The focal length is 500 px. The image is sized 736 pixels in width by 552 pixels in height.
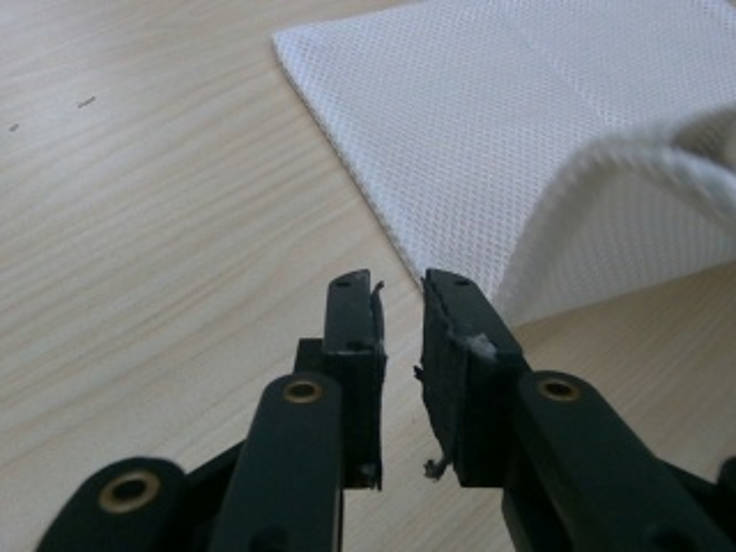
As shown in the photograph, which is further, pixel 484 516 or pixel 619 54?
pixel 619 54

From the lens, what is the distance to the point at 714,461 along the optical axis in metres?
0.18

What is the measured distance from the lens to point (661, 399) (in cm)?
18.9

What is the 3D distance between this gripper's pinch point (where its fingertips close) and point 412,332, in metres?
0.08

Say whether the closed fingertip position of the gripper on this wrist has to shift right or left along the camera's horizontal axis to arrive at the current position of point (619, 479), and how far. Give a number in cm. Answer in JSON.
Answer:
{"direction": "right", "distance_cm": 2.0}

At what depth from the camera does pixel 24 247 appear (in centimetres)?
19.3

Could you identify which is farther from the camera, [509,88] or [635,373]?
[509,88]

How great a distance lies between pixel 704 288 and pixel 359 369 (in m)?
0.20

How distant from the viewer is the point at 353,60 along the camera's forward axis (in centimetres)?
26.7

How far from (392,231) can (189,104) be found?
119 mm

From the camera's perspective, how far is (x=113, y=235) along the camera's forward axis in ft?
0.65

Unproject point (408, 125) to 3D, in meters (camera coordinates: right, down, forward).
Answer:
(0.020, -0.074, 0.247)

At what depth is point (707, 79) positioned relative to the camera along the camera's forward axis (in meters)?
0.29

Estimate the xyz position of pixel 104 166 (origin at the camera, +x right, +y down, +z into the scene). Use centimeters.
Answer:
(-11.6, -4.8, 21.6)

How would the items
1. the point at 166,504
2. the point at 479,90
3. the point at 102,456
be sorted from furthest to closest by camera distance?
the point at 479,90 > the point at 102,456 > the point at 166,504

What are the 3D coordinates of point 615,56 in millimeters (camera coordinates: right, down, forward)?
(145, -129, 294)

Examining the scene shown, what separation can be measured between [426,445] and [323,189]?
0.381ft

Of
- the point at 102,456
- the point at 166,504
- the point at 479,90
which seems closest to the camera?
the point at 166,504

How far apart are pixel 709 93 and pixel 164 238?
0.984 feet

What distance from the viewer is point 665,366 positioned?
0.20 m

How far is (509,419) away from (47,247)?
0.632 feet

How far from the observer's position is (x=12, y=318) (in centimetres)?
17.8

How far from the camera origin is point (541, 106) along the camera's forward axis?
0.866 ft

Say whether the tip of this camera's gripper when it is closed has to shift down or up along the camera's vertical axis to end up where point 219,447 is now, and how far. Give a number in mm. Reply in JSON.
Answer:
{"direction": "down", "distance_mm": 49}

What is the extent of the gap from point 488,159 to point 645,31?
0.17 metres

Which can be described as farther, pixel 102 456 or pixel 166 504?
pixel 102 456

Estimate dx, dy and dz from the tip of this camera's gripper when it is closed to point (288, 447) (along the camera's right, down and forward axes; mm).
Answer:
(-17, 13, -53)
